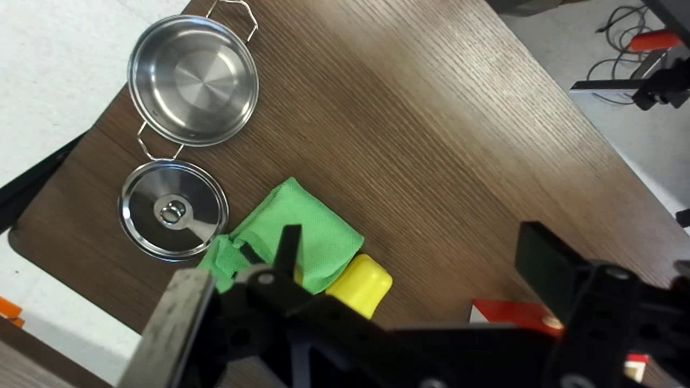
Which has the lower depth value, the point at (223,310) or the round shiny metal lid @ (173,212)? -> the point at (223,310)
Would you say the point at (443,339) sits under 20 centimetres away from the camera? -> yep
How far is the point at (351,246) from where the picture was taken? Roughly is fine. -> 35 centimetres
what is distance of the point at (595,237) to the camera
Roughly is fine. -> 40 centimetres
